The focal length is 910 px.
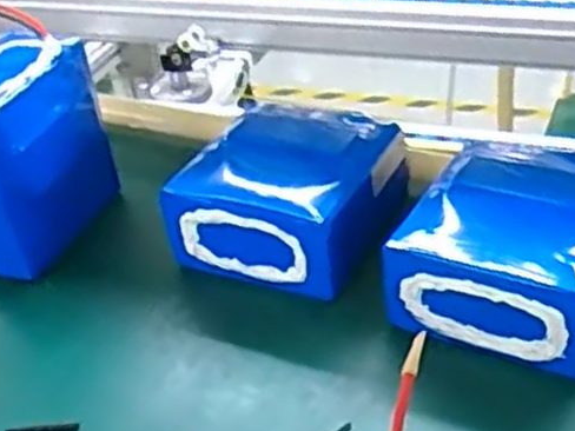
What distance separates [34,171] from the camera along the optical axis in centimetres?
69.2

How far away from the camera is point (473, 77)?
2494 millimetres

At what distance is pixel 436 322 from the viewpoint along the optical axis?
0.61m

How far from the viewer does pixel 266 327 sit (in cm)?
68.8

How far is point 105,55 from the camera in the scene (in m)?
1.70

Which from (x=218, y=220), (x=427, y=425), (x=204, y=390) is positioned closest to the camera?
(x=427, y=425)

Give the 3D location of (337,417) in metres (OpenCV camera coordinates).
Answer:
(0.032, 0.130, 0.575)

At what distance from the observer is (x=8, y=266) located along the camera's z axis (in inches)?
29.02

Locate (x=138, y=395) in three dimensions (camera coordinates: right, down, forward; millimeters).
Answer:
(-103, 126, 630)

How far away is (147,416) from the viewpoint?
2.030ft

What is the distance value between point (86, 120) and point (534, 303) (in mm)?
391

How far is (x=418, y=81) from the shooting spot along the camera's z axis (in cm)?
264.2

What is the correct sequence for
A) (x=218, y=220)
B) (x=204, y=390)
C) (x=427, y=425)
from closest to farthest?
(x=427, y=425) → (x=204, y=390) → (x=218, y=220)

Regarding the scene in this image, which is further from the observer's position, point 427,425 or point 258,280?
point 258,280

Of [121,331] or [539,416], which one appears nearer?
[539,416]

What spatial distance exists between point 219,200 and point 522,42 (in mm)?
880

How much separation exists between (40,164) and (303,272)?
21.8cm

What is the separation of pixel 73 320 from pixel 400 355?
10.12 inches

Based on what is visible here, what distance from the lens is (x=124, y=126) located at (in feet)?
2.87

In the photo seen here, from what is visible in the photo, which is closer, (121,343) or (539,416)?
(539,416)

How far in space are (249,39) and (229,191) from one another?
968 mm

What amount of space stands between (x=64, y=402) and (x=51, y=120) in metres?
0.21

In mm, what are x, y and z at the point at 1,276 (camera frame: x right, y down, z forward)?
(-230, 50, 740)
